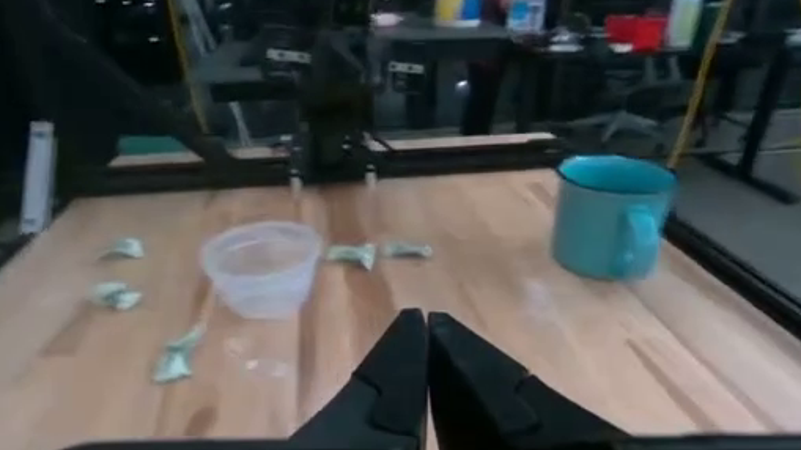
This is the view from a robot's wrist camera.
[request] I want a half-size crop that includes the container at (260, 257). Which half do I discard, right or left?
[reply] Right
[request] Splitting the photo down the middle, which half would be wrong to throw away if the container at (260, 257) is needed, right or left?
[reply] Left
